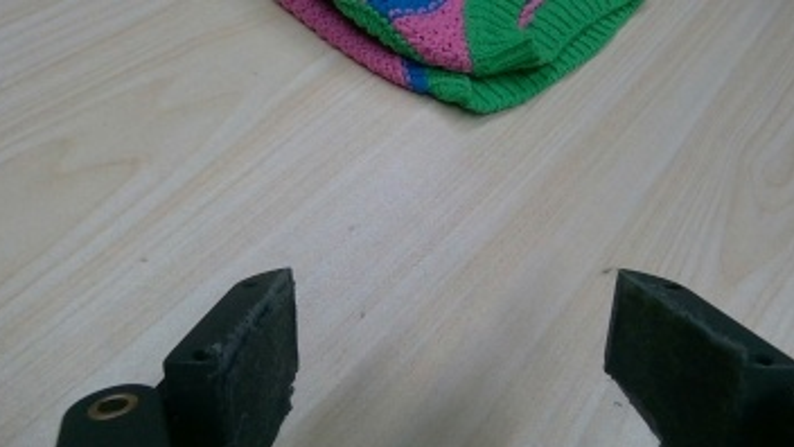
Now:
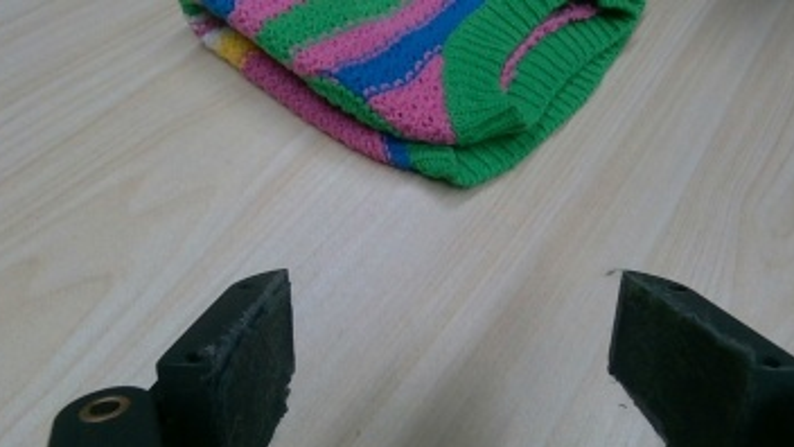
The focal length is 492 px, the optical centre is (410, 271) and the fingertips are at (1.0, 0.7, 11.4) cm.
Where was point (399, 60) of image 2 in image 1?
out of view
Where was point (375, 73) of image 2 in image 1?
out of view
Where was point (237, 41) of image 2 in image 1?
out of view
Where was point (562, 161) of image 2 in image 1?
[572, 101]
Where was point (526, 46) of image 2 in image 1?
out of view
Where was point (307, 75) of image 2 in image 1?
out of view
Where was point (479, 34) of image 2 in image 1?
out of view
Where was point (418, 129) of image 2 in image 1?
[437, 53]
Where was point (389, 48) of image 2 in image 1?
out of view
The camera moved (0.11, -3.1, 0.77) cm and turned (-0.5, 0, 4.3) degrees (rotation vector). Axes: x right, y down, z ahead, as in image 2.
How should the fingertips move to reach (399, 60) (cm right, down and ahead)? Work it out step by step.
Match in image 1: out of view, so can't triangulate
Depth ≈ 17.2 cm
Right of the camera = (x - centre x) · depth / focal length = (399 - 410) · 17.2 / 492 = -0.4 cm
Down from the camera = (y - centre y) · depth / focal length = (60 - 271) · 17.2 / 492 = -7.4 cm
Offset = (right, down, depth) - fingertips = (-0.4, -7.4, 17.2) - (1.0, 0.7, 11.4) = (-1.4, -8.1, 5.8) cm
If I closed now, would that point be between the fingertips? no
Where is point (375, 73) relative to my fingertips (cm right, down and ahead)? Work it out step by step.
Match in image 1: out of view, so can't triangulate
Depth ≈ 16.5 cm
Right of the camera = (x - centre x) · depth / focal length = (375 - 410) · 16.5 / 492 = -1.2 cm
Down from the camera = (y - centre y) · depth / focal length = (73 - 271) · 16.5 / 492 = -6.6 cm
Offset = (right, down, depth) - fingertips = (-1.2, -6.6, 16.5) - (1.0, 0.7, 11.4) = (-2.2, -7.3, 5.1) cm
If I closed now, would that point be between the fingertips? no
